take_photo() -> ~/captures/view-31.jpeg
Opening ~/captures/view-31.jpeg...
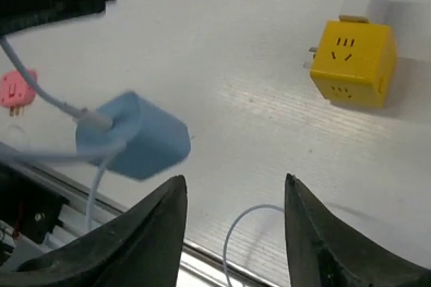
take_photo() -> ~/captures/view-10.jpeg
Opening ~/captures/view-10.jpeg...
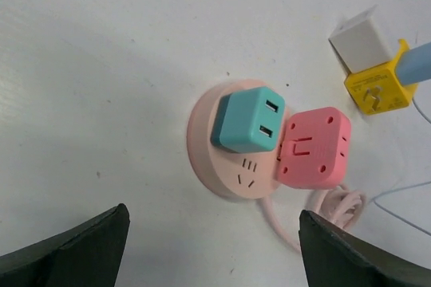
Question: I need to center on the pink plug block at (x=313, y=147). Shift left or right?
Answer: right

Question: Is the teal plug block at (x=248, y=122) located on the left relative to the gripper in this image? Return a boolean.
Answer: false

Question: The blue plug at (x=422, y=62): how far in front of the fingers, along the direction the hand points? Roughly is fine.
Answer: 22 centimetres

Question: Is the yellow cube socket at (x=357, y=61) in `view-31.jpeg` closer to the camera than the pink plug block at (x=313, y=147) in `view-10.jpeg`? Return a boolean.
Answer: false

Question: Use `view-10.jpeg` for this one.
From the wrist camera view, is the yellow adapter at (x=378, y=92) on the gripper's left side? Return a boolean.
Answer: false

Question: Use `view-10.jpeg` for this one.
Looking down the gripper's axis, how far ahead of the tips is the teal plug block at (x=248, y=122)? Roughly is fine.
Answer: 8 centimetres

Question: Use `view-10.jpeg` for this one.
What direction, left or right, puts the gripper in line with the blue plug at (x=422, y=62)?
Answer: right

